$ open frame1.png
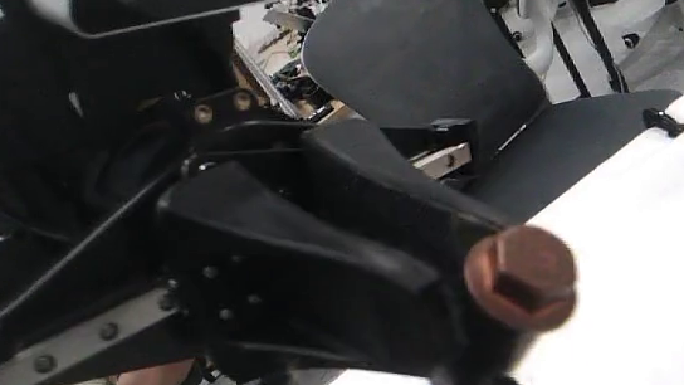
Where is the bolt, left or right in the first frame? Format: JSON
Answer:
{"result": "right"}
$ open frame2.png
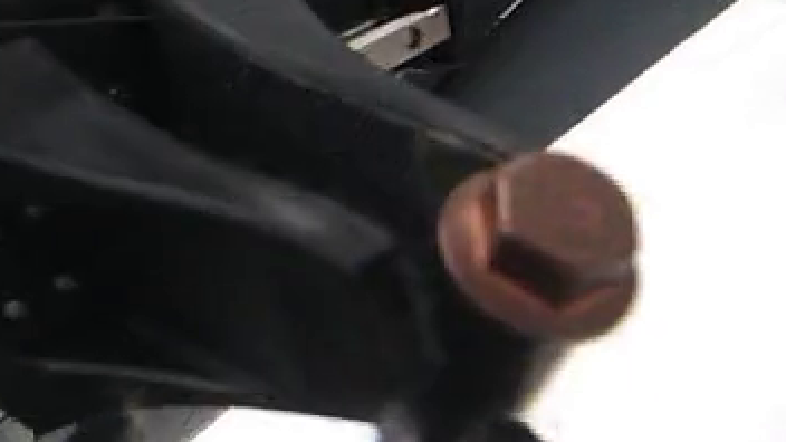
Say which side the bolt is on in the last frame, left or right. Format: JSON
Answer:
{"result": "right"}
